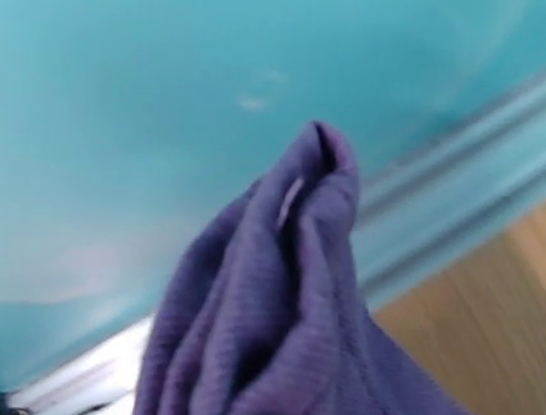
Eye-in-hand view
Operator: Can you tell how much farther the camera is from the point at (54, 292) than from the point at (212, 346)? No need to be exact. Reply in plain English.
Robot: Taking the point at (212, 346) as the reference, the point at (54, 292) is farther away by 0.15 m.
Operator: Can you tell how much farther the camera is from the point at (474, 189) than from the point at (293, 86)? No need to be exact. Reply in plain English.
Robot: Taking the point at (293, 86) as the reference, the point at (474, 189) is farther away by 0.10 m.
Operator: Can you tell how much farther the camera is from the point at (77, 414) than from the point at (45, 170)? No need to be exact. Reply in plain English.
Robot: Taking the point at (45, 170) as the reference, the point at (77, 414) is farther away by 0.12 m.
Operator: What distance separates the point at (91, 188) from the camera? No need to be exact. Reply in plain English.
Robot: The distance between the lens and the point at (91, 188) is 0.18 m.
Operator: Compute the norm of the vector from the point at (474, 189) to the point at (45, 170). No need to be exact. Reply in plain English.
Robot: The straight-line distance between the point at (474, 189) and the point at (45, 170) is 0.23 m.
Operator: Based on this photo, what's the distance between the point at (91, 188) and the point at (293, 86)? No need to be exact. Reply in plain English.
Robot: Taking depth into account, the point at (91, 188) and the point at (293, 86) are 0.08 m apart.
